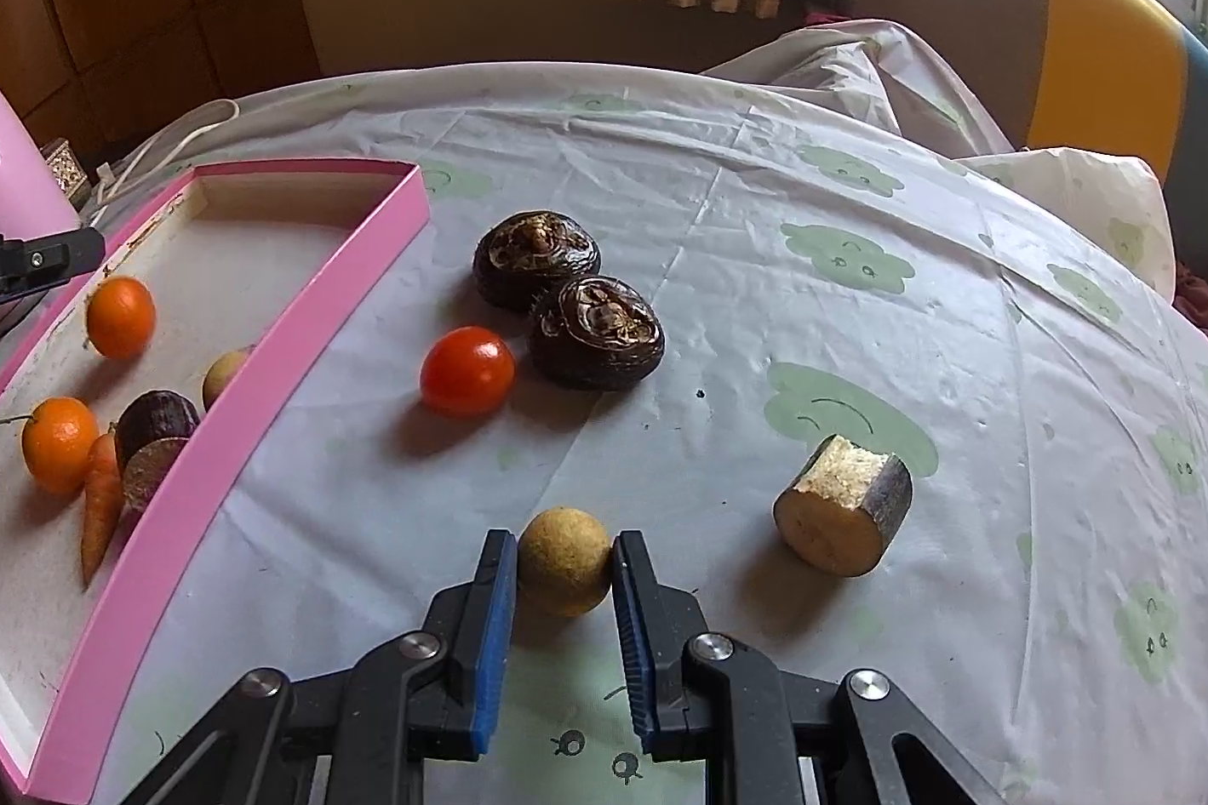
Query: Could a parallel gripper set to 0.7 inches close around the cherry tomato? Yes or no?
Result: no
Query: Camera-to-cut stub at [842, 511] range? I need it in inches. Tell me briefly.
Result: 4.5 inches, roughly.
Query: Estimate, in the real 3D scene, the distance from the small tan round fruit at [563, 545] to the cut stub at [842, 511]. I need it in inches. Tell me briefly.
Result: Straight line: 2.7 inches.
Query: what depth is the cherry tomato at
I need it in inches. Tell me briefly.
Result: Maybe 6.2 inches.
